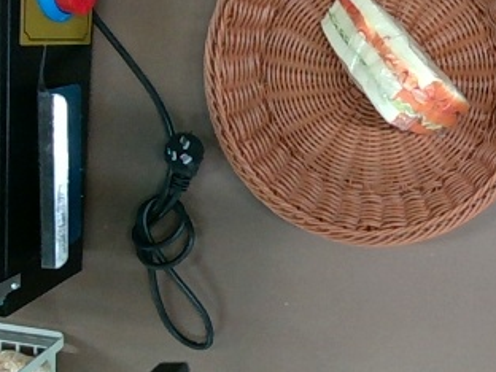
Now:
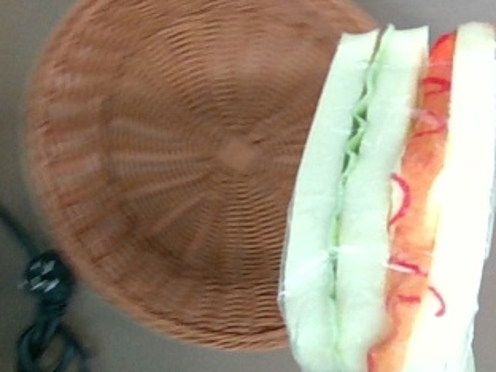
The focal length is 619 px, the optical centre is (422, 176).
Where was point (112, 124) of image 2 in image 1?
[274, 32]
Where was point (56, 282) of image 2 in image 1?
[190, 159]
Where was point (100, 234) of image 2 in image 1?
[246, 122]
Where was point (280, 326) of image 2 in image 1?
[382, 228]
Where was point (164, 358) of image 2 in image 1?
[260, 248]
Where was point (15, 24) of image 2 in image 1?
out of view
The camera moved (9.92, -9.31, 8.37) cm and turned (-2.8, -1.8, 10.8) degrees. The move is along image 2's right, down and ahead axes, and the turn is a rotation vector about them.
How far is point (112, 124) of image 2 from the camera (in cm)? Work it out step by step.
Match in image 1: (274, 32)
Lens distortion: small
Corrected for the turn = (274, 32) rotated by (2.8, 1.8, -10.8) degrees = (266, 30)
Disparity in x = 266 - 112 = 154 px
Pixels from centre = 266 - 422 = -156 px
Depth = (focal length × move right - pixels from centre × move ahead) / disparity = (619 × 9.92 - (-156) × 8.37) / 154 = (6140.48 - (-1305.72)) / 154 = 7446.2 / 154 = 48.4 cm
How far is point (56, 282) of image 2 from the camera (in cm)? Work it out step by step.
Match in image 1: (190, 159)
Lens distortion: small
Corrected for the turn = (190, 159) rotated by (2.8, 1.8, -10.8) degrees = (210, 171)
Disparity in x = 210 - 56 = 154 px
Pixels from centre = 210 - 422 = -212 px
Depth = (focal length × move right - pixels from centre × move ahead) / disparity = (619 × 9.92 - (-212) × 8.37) / 154 = (6140.48 - (-1774.44)) / 154 = 7914.92 / 154 = 51.4 cm
